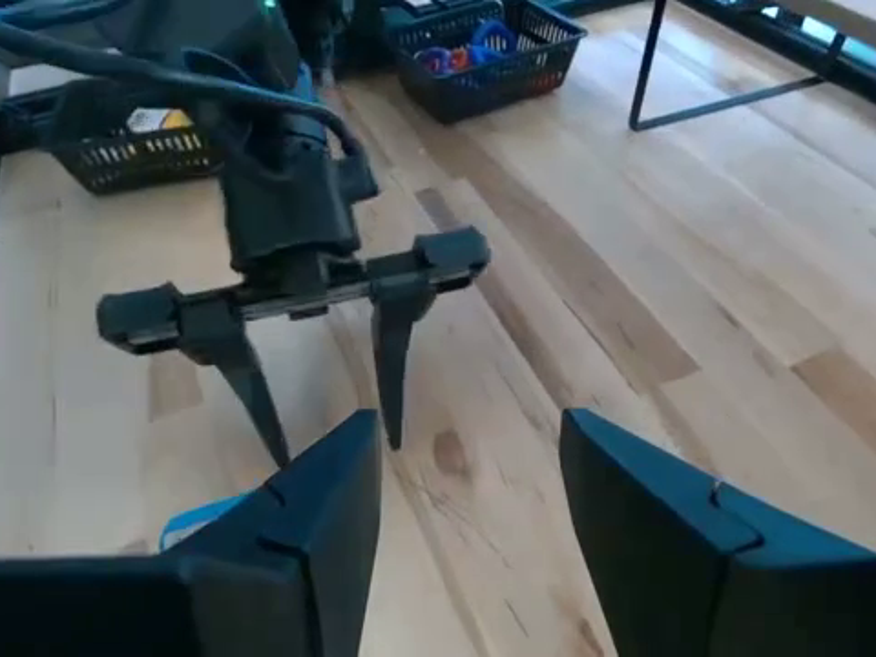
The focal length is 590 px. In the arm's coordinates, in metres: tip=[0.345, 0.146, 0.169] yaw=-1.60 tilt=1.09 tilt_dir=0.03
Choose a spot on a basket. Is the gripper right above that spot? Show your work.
Basket: pixel (460, 93)
Spot straight below the gripper: below the picture
Error right in the picture ≈ 0.000 m
Error up in the picture ≈ 0.423 m
Picture right, in the arm's axes = (cos(yaw), sin(yaw)) = (cos(-1.60), sin(-1.60)) = (-0.029, -1.000)
Picture up, in the arm's axes = (-sin(yaw), cos(yaw)) = (1.000, -0.029)
Move = error right * picture right + error up * picture up = 0.000 * (-0.029, -1.000) + 0.423 * (1.000, -0.029) = (0.423, -0.012) m
Goal = tip + move = (0.345, 0.146) + (0.423, -0.012) = (0.768, 0.134) m
Distance to move = sqrt(0.423^2 + (-0.012)^2) = 0.423 m
Lined up (within 0.02 m)? 0.423 >= 0.02, so no
